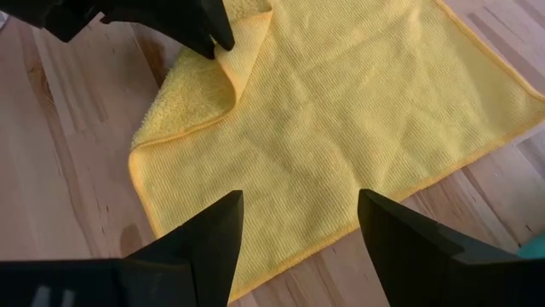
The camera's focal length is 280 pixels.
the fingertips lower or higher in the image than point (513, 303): higher
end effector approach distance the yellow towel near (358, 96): 13.5 centimetres
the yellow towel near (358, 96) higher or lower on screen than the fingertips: higher
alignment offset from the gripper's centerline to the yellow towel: right by 5.7 centimetres; up by 2.1 centimetres
